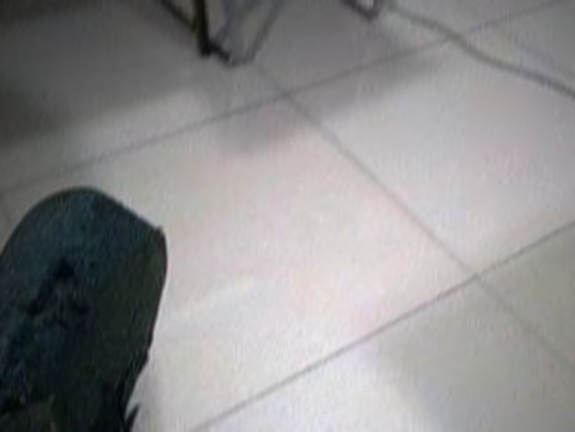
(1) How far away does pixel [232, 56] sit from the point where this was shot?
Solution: Maybe 146.6 cm.
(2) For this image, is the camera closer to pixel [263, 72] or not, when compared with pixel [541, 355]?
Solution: no
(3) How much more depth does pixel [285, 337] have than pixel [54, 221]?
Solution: That's about 90.7 cm.
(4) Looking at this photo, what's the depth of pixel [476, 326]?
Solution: It's about 100.5 cm away.
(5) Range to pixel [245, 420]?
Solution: The depth is 91.5 cm.
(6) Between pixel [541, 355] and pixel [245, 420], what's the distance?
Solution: My estimate is 39.3 cm.
